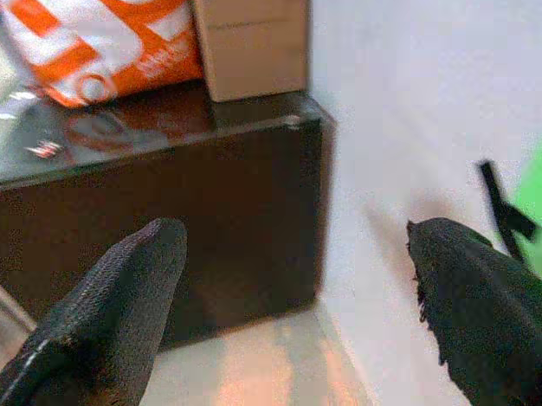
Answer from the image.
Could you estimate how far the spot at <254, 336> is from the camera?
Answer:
approximately 85.2 cm
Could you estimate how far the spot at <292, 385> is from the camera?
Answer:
approximately 77.7 cm
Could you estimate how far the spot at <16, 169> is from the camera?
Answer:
approximately 48.5 cm
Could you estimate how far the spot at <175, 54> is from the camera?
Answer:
approximately 60.6 cm
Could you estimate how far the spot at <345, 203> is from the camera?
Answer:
approximately 58.3 cm
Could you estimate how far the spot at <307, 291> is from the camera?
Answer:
approximately 84.7 cm
